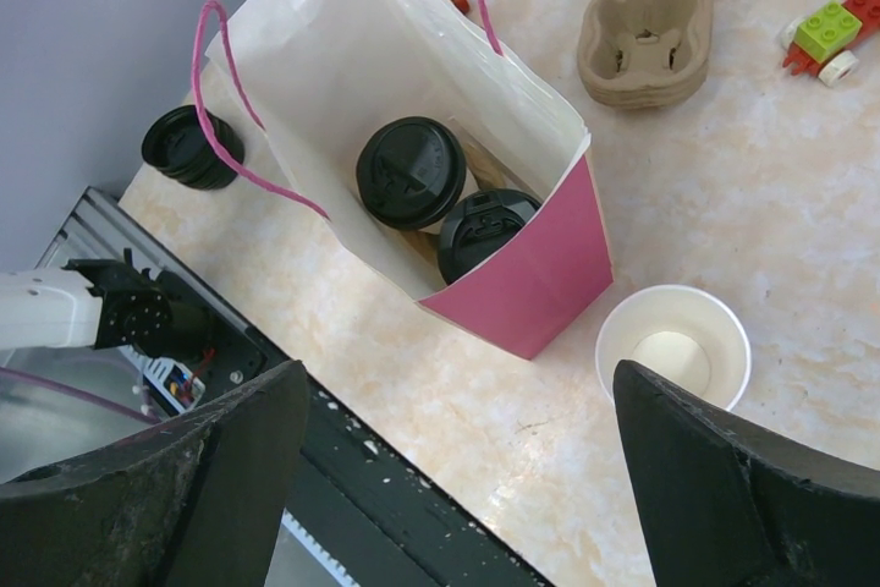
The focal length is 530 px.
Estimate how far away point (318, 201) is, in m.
0.277
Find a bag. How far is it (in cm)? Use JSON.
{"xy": [350, 64], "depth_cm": 37.0}
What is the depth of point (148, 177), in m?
0.700
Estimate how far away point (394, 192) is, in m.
0.410
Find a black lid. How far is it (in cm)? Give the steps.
Position in the image: (411, 170)
Endpoints: (386, 222), (436, 123)
Apparent span = √((436 − 386)² + (222 − 123)²) = 111 px
Physical span ≈ 8.5 cm
Depth = focal length × physical span / apparent span = 530 × 8.5 / 111 = 40.6 cm
